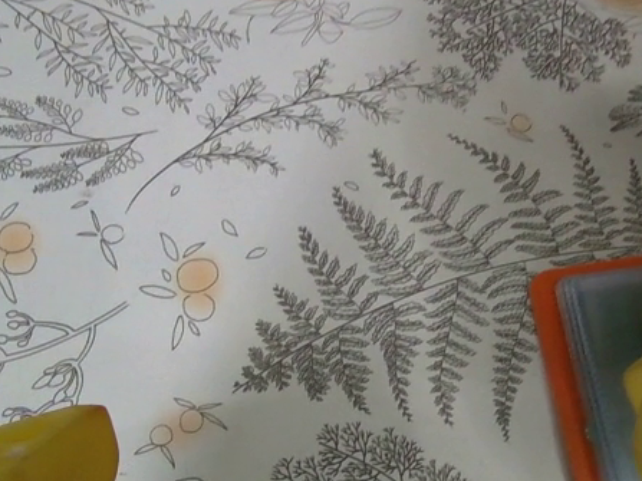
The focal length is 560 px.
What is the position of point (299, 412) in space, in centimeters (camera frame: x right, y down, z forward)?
(-0.6, 5.1, 16.9)

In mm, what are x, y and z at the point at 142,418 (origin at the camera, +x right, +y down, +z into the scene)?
(-51, 52, 168)

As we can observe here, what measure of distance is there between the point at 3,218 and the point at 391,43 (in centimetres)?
14.6

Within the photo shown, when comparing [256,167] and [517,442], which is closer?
[517,442]

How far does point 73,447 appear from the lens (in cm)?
8.7

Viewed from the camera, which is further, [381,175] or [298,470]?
[381,175]

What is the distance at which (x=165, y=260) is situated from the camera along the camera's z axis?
0.595 ft

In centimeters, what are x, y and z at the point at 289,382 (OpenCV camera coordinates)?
(-0.9, 4.3, 17.2)

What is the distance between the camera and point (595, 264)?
7.14 inches

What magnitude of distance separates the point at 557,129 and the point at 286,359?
0.128m

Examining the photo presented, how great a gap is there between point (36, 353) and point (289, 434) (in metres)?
0.078

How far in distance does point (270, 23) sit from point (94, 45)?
6.3 cm

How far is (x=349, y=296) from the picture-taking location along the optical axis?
180mm

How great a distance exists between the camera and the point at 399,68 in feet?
0.672

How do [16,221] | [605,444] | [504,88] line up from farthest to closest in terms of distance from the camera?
[504,88]
[16,221]
[605,444]

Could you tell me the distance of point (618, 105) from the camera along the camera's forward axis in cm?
20.4

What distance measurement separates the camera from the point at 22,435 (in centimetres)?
8.4

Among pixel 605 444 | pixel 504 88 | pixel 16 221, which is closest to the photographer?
pixel 605 444

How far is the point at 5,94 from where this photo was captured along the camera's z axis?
0.196m

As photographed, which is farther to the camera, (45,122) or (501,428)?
(45,122)

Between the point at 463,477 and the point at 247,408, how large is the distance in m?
0.067

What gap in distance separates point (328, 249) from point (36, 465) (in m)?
0.116

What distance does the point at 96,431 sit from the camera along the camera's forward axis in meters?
0.094
